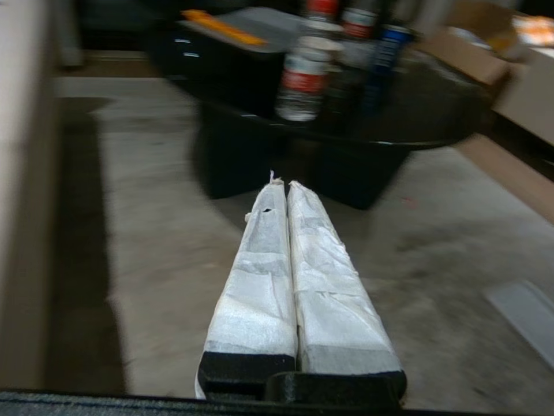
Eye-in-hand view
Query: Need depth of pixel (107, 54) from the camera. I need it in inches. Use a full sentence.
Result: Pixel (107, 54) is at a depth of 74 inches.
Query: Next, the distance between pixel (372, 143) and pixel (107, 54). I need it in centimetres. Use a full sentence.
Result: As the crow flies, pixel (372, 143) to pixel (107, 54) is 170 centimetres.
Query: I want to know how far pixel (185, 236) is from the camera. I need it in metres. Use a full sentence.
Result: Pixel (185, 236) has a depth from the camera of 1.04 metres.
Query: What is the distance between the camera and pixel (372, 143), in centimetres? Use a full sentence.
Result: The distance between the lens and pixel (372, 143) is 72 centimetres.
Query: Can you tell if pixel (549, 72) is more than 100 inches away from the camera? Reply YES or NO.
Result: NO
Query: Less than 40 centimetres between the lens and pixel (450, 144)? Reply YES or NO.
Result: NO
